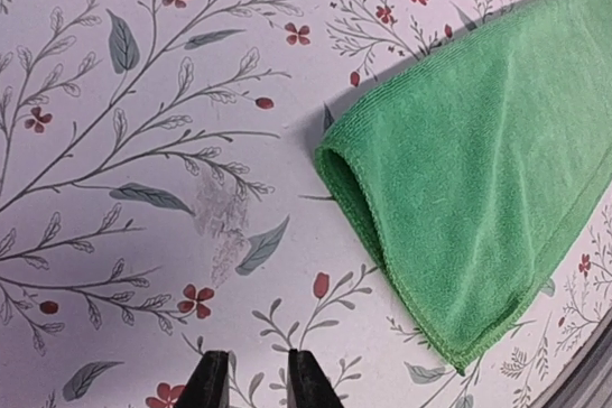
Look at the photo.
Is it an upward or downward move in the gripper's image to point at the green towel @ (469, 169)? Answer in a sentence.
It's up.
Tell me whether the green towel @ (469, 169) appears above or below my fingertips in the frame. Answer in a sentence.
In the frame, the green towel @ (469, 169) is above the fingertips.
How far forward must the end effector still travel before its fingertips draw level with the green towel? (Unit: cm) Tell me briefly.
10.1 cm in the pointing direction.
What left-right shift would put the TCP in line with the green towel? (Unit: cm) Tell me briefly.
Estimate: 11.0 cm right.
